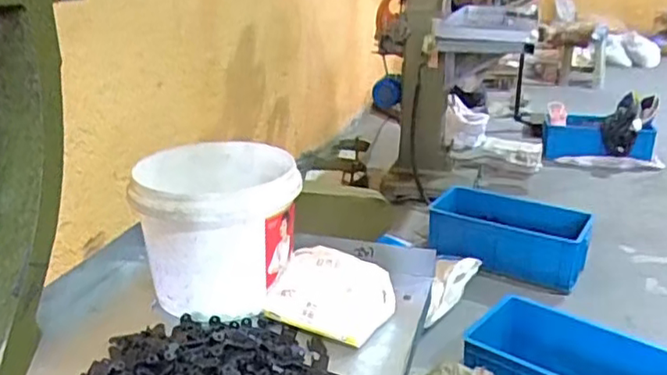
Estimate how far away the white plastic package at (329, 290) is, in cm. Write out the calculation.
Endpoints: (280, 276), (392, 315)
Real size ≈ 12.7 cm
Apparent size = sqrt((392 - 280)^2 + (315 - 276)^2) = 119 px
Focal length ≈ 630 px
Depth = focal length * real size / apparent size = 630 * 12.7 / 119 = 67.2 cm
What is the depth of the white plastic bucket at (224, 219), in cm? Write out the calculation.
Endpoints: (224, 142), (224, 320)
Real size ≈ 20.9 cm
Apparent size = 320 - 142 = 178 px
Depth = focal length * real size / apparent size = 630 * 20.9 / 178 = 74.0 cm
